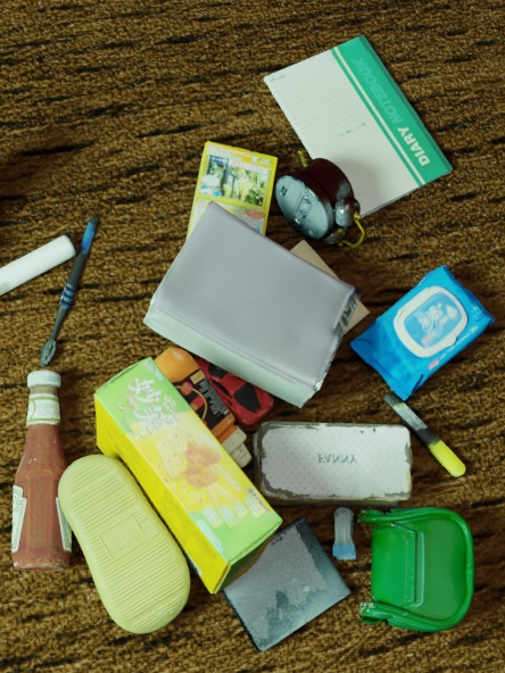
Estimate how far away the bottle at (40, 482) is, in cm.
107.6
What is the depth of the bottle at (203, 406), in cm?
111.8
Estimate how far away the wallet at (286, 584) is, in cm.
110.0
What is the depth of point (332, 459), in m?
1.095
